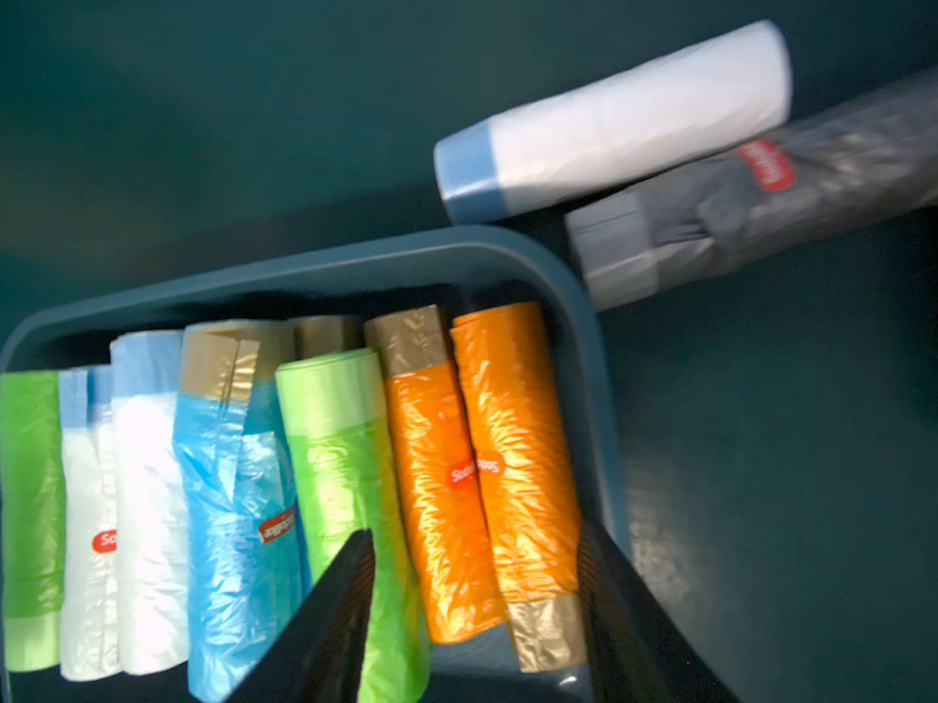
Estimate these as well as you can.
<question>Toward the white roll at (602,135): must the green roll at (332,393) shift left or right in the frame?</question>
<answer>right</answer>
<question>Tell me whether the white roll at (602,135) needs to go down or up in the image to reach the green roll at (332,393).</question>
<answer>down</answer>
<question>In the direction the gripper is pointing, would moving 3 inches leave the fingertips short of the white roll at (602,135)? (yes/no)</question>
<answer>yes</answer>
